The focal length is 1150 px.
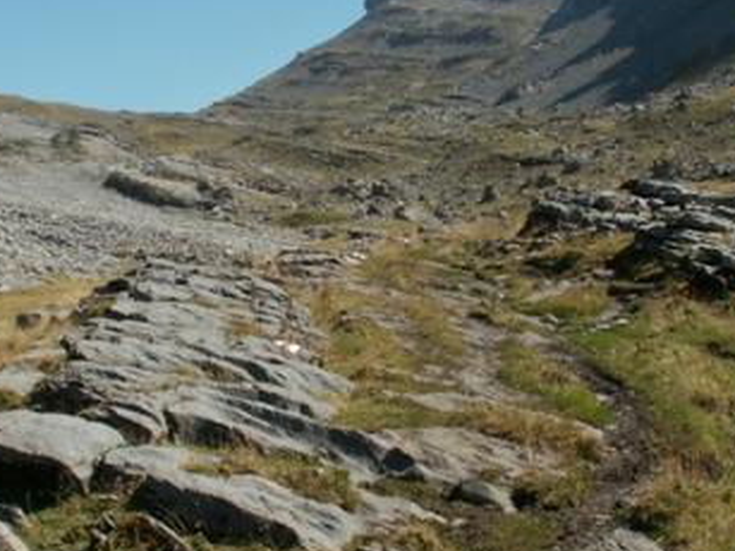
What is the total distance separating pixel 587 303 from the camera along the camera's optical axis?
4062 centimetres

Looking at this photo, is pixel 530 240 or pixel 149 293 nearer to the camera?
pixel 149 293

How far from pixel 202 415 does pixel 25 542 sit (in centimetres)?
544

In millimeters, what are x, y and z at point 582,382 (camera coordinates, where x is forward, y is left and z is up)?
(30204, -5528, -2719)

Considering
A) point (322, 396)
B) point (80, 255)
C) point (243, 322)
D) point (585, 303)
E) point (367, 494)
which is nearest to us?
point (367, 494)

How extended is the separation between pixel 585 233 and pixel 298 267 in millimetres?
13561

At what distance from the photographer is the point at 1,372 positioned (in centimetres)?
2680

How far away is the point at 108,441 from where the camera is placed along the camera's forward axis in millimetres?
19539

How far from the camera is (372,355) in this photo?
1262 inches

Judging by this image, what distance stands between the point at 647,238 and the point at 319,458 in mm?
27138

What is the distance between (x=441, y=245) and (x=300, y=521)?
4931 cm

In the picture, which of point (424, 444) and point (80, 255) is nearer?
point (424, 444)

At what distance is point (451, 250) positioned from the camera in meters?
62.9

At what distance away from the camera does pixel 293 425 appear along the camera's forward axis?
21935 mm

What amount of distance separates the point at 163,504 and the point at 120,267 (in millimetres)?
55665

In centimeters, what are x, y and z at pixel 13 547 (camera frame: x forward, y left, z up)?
(1536, 473, -361)

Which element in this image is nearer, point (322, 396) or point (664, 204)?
point (322, 396)

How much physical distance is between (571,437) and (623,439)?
1549mm

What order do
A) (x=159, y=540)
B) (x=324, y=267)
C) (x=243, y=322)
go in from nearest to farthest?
(x=159, y=540)
(x=243, y=322)
(x=324, y=267)

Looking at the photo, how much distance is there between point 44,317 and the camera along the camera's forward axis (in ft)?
127

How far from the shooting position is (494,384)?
29774mm

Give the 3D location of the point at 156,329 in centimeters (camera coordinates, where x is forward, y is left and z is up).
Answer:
(2968, 547, -139)

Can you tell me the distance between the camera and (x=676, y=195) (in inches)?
2331
